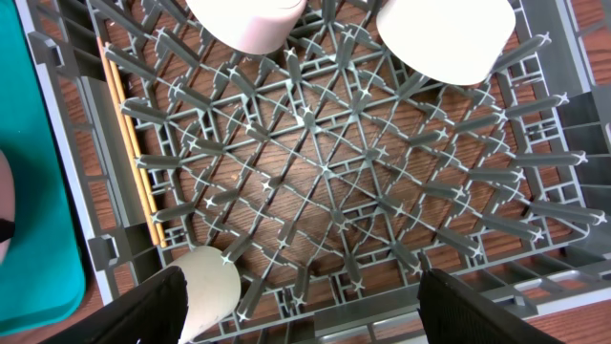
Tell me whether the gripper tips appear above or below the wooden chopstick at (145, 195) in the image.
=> Below.
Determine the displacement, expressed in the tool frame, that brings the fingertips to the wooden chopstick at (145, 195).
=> Left: 7 inches, down: 4 inches, forward: 9 inches.
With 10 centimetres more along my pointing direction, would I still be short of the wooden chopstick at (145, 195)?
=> Yes.
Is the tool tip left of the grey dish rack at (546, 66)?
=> Yes.
